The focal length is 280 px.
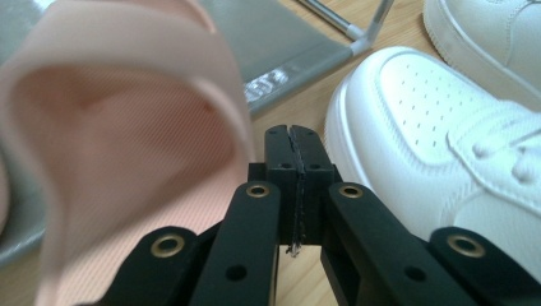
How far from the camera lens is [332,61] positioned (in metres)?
0.23

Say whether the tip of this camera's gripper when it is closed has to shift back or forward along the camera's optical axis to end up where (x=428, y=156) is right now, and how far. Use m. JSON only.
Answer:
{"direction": "forward", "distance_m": 0.021}

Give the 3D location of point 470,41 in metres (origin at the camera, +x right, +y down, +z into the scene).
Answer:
(0.176, -0.099, 0.242)

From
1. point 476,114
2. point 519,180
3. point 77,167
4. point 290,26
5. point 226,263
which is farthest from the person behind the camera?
point 290,26

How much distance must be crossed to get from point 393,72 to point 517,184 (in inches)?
3.25

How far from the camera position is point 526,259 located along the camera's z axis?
103 mm

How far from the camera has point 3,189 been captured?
13.2 centimetres

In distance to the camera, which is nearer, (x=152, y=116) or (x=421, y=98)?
(x=421, y=98)

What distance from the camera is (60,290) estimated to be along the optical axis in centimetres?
13.0

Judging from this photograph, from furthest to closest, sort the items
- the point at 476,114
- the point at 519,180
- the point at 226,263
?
the point at 476,114
the point at 519,180
the point at 226,263

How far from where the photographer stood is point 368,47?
25.5cm

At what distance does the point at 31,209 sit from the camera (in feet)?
0.48

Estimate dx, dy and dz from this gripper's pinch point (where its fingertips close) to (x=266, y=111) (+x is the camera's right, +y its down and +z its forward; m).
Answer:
(-0.008, -0.026, 0.097)

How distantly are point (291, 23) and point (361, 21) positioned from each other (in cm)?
8.0

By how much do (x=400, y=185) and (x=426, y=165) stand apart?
15mm

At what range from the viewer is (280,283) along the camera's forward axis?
144 millimetres

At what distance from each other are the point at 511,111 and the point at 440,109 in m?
0.03

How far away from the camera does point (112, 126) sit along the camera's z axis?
0.533 ft

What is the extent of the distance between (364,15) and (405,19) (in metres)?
0.05

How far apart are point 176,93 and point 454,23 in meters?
0.25

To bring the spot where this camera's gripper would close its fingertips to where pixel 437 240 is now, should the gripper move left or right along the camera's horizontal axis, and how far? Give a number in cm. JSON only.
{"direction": "right", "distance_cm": 3.1}

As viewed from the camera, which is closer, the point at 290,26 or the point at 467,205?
the point at 467,205

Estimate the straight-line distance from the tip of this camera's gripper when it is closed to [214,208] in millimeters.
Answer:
68

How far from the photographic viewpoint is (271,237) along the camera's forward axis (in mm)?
59

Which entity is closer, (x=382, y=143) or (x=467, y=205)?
(x=467, y=205)

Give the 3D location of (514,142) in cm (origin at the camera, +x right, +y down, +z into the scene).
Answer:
(10.4, -0.5, 11.7)

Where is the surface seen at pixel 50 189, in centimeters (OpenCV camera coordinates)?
(-11.8, 1.9, 14.7)
